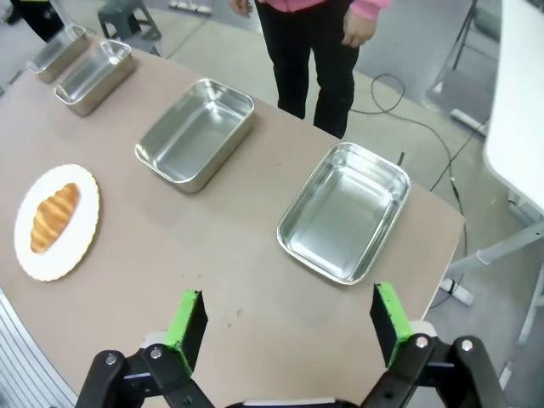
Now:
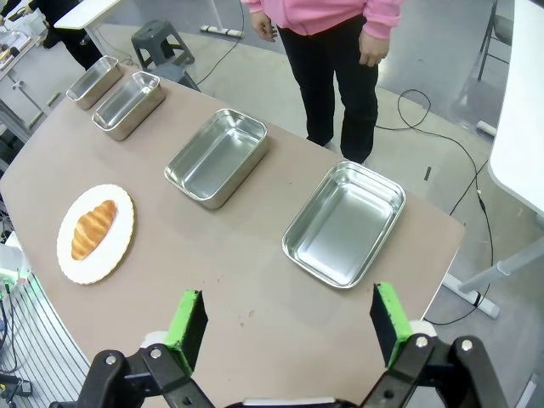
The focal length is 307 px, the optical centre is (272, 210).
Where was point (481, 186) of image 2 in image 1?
[455, 174]
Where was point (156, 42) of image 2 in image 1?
[123, 17]
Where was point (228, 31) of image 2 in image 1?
[197, 8]
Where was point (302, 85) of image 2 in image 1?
[276, 63]
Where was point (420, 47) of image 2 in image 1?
[395, 32]
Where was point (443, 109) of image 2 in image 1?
[417, 95]
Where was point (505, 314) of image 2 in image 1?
[478, 301]
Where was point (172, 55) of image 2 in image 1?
[138, 31]
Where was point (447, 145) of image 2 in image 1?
[421, 131]
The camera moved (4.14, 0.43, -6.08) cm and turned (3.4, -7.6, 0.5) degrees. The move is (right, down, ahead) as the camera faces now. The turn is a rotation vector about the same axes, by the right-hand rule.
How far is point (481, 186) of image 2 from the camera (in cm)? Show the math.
Same point in image 1: (455, 174)
Lens distortion: too large to triangulate
Depth ≈ 128.4 cm
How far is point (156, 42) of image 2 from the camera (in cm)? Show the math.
Same point in image 1: (123, 17)
Lens distortion: too large to triangulate
Depth ≈ 178.6 cm
